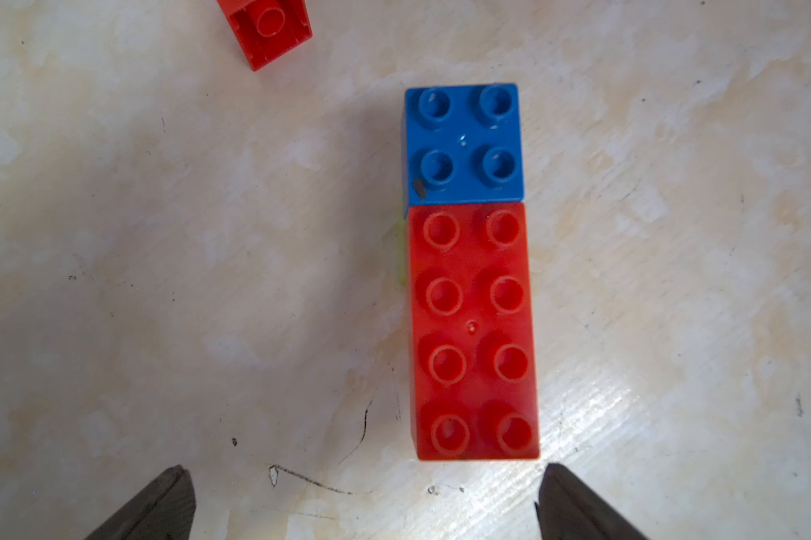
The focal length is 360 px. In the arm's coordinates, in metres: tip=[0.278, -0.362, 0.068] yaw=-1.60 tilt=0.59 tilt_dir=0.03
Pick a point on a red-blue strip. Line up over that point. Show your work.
Red-blue strip: pixel (470, 276)
Where the gripper would land: (364, 431)
Gap right in the image: about 0.030 m
Gap up in the image: about 0.052 m
Image right, in the arm's axes = (cos(yaw), sin(yaw)) = (cos(-1.60), sin(-1.60)) = (-0.029, -1.000)
Image up, in the arm's axes = (-sin(yaw), cos(yaw)) = (1.000, -0.029)
Move = gap right * image right + gap up * image up = 0.030 * (-0.029, -1.000) + 0.052 * (1.000, -0.029) = (0.051, -0.032) m
Target = tip + move = (0.278, -0.362) + (0.051, -0.032) = (0.329, -0.394) m
Length of the move = sqrt(0.051^2 + (-0.032)^2) = 0.060 m
Lined up already (within 0.02 m)? 0.060 >= 0.02, so no
